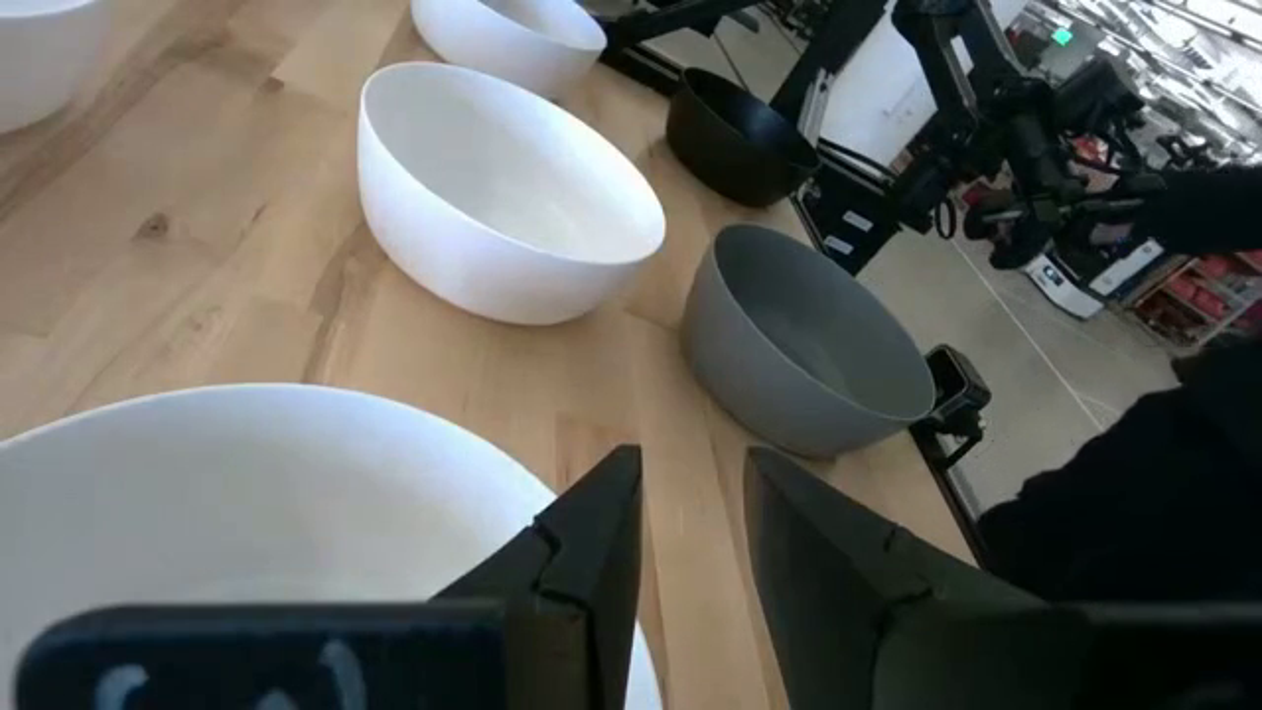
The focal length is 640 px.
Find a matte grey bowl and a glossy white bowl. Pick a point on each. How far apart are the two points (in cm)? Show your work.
Matte grey bowl: at (809, 308), depth ≈ 42.7 cm
Glossy white bowl: at (501, 38), depth ≈ 42.8 cm
Offset across the image ≈ 27.5 cm
Depth offset = 42.8 - 42.7 = 0.1 cm
Straight-line distance = sqrt(offset across the image^2 + depth offset^2) = sqrt(27.5^2 + 0.1^2) = 27.5 cm
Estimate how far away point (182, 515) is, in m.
0.165
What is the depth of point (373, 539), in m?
0.192
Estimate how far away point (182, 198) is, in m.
0.235
